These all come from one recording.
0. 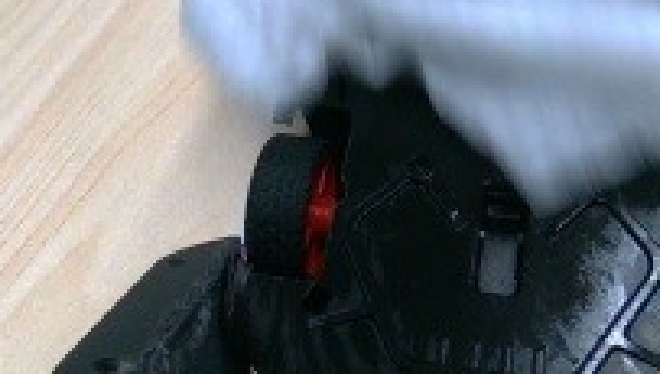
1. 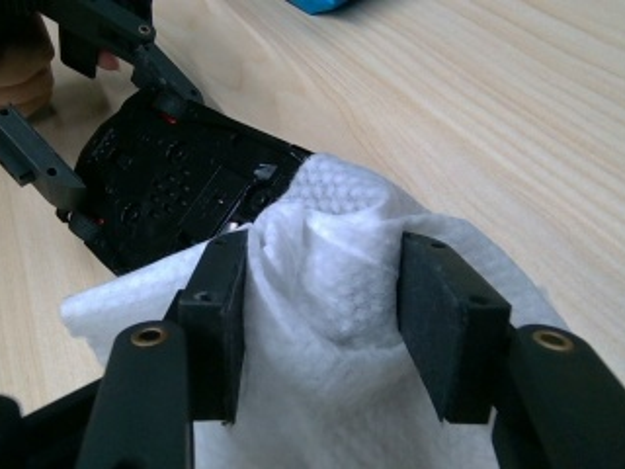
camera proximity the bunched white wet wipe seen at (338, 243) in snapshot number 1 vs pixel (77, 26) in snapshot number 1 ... The bunched white wet wipe seen at (338, 243) in snapshot number 1
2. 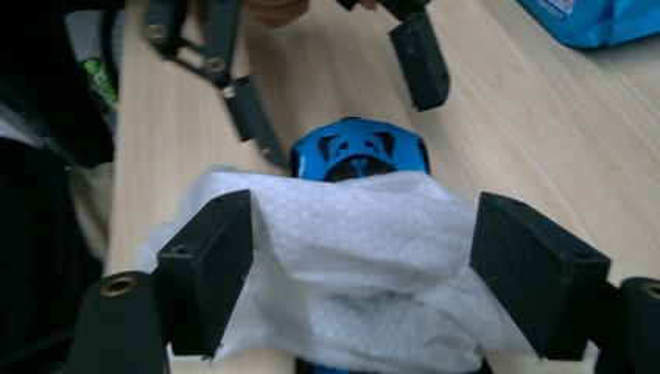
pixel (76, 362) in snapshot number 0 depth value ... 7 cm
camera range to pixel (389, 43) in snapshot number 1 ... 21 cm
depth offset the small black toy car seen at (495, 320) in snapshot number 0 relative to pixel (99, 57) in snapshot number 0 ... -9 cm
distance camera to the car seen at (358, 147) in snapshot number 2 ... 16 cm
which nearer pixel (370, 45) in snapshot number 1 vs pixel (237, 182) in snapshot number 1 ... Pixel (237, 182) in snapshot number 1
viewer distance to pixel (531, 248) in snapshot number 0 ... 8 cm
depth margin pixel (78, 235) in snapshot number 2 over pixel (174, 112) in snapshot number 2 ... 4 cm
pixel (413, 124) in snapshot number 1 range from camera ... 18 cm
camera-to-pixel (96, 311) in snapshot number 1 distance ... 11 cm
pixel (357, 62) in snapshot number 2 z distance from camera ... 23 cm
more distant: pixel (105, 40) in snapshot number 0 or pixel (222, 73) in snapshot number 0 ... Pixel (105, 40) in snapshot number 0
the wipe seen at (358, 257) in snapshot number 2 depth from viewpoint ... 10 cm
